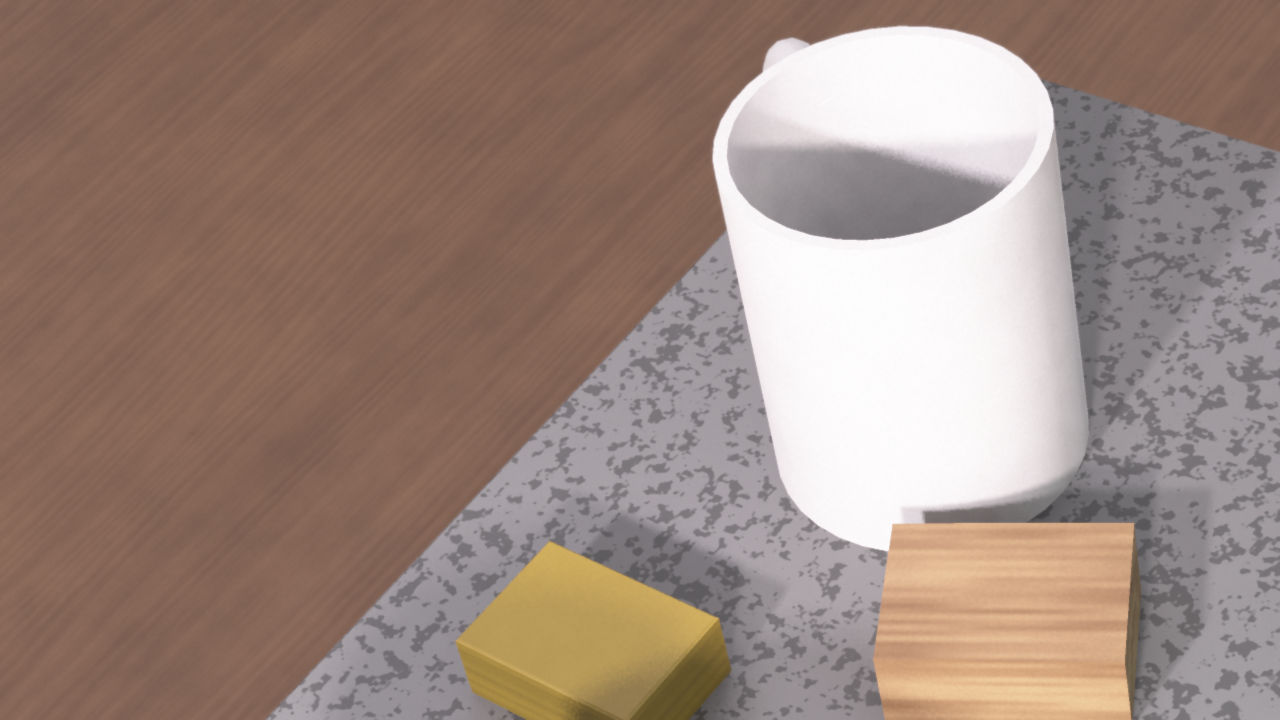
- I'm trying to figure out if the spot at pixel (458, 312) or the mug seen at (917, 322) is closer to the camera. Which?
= mug seen at (917, 322)
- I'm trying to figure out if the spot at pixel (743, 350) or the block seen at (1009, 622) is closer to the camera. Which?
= block seen at (1009, 622)
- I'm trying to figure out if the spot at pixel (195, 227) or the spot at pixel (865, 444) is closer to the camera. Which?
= spot at pixel (865, 444)
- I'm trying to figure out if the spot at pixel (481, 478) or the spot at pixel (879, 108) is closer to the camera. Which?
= spot at pixel (879, 108)
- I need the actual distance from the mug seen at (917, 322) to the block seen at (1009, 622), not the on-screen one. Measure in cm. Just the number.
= 6.6
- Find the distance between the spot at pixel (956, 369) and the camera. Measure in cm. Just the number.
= 66.9
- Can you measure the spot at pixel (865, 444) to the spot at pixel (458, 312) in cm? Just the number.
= 134.6
